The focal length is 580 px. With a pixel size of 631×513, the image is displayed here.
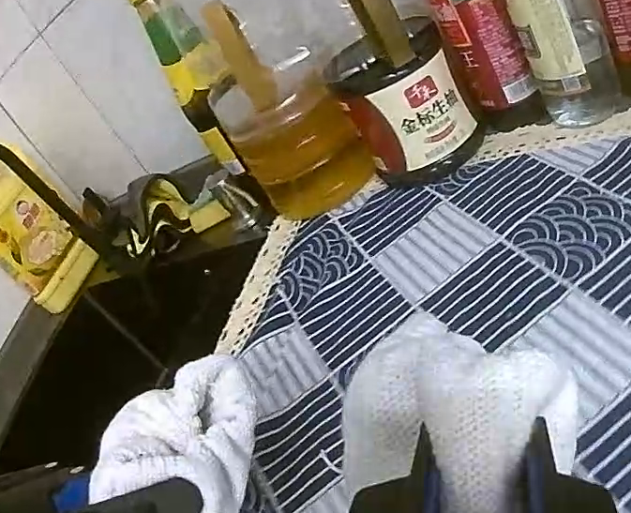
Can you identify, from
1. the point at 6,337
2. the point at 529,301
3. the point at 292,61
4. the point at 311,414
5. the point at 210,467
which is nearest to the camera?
the point at 210,467

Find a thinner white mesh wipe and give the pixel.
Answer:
(475,428)

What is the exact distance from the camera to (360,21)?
40.5 centimetres

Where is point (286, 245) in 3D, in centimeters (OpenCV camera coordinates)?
(-2.6, -1.0, 51.9)

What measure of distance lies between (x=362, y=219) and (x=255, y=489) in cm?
23.5

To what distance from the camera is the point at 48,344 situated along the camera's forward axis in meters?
0.754

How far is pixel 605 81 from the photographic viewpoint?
380 millimetres

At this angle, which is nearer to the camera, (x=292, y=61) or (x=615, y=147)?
(x=615, y=147)

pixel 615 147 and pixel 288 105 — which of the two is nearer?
pixel 615 147

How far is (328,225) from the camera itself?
505 mm

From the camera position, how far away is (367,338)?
15.02 inches

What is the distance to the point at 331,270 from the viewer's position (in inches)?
17.60

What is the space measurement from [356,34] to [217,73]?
16.4 centimetres

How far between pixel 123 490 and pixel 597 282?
0.267m

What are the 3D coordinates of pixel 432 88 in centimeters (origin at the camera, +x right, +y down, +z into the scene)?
(8.4, -12.9, 42.1)

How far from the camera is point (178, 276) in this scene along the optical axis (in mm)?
660

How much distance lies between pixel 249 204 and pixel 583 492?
20.69 inches

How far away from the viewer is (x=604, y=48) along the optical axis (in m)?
0.379
